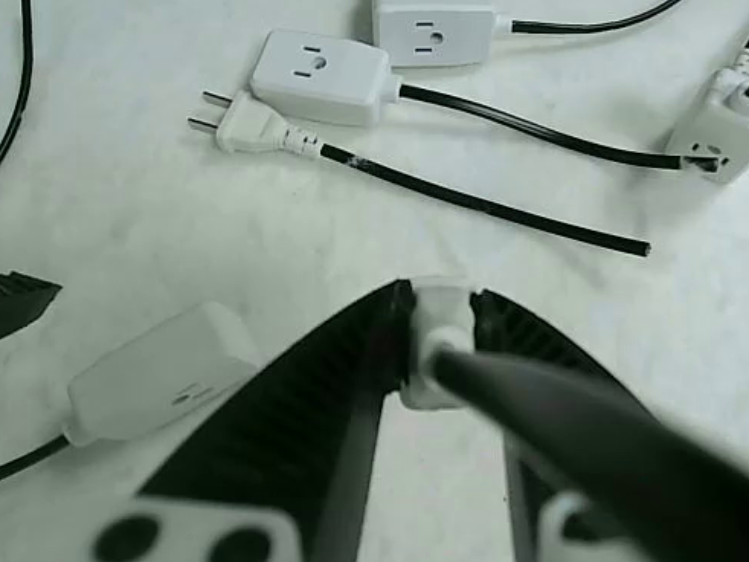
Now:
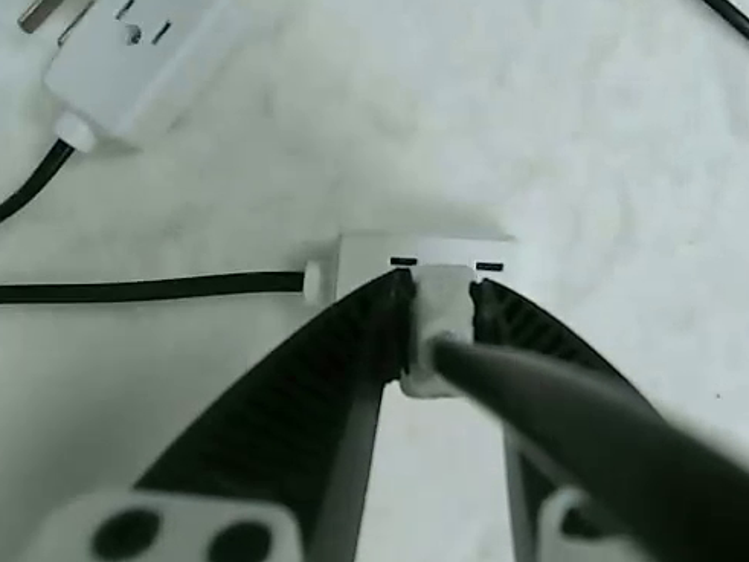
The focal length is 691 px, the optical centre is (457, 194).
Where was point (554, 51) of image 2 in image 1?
[286, 263]
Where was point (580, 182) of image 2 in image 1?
hidden
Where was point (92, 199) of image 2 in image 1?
out of view
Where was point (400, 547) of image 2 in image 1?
out of view
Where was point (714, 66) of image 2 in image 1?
[419, 228]
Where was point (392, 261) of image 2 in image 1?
hidden
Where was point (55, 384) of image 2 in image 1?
out of view
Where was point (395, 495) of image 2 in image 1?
out of view
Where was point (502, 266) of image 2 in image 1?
hidden
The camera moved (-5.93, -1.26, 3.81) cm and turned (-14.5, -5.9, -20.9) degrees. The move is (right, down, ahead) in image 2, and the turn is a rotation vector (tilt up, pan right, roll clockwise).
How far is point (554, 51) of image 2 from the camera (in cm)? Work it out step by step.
Same point in image 1: (286, 263)
Lens distortion: small
Corrected for the turn = (286, 263) rotated by (14.5, 5.9, 20.9) degrees = (375, 38)
Parallax in x = 375 - 554 = -179 px
Pixels from centre = 375 - 457 = -82 px
Depth = (focal length × move right - pixels from centre × move ahead) / parallax = (691 × (-5.93) - (-82) × 3.81) / (-179) = (-4097.63 - (-312.42)) / (-179) = -3785.21 / (-179) = 21.1 cm
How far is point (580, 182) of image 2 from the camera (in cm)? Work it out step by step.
Same point in image 1: hidden, so can't triangulate
Depth ≈ 20.4 cm
